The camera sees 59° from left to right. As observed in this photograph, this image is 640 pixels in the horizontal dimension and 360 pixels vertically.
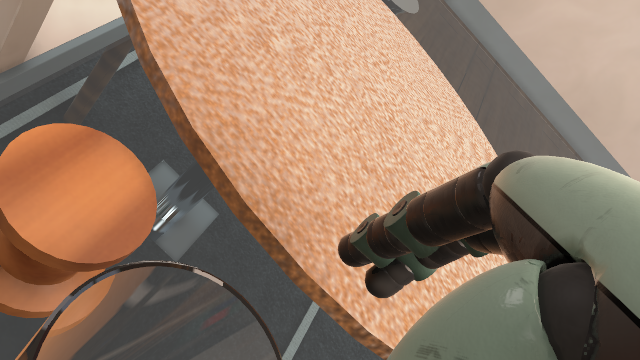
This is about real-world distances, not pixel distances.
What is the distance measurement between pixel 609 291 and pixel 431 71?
0.536 m

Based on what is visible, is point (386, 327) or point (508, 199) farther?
point (386, 327)

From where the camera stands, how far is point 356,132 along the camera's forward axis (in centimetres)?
34.8

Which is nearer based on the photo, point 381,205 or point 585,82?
point 381,205

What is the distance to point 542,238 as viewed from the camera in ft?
0.282

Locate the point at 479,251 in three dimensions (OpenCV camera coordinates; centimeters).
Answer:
(4.6, 2.1, 16.3)

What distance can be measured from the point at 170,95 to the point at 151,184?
3.8 centimetres

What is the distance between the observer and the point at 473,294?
0.258ft

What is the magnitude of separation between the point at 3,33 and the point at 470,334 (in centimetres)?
60.1

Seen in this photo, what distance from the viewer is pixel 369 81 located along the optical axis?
417 mm

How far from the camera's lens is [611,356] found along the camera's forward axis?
6.3cm

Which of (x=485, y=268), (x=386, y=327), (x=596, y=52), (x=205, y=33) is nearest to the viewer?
(x=386, y=327)

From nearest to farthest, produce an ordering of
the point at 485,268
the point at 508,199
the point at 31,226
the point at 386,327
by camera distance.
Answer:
the point at 508,199
the point at 31,226
the point at 386,327
the point at 485,268

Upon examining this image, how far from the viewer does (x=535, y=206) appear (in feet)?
0.301

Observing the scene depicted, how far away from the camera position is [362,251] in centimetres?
17.0

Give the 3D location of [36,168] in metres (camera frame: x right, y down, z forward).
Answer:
(-0.104, -0.004, 0.208)

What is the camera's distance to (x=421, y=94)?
50.4 cm

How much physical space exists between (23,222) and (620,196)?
18.5cm

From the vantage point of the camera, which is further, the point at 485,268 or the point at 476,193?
the point at 485,268

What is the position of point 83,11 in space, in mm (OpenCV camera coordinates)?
(-304, -216, 727)

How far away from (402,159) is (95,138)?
209mm

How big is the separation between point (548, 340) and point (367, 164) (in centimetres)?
26.5

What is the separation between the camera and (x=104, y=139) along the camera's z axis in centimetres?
23.3
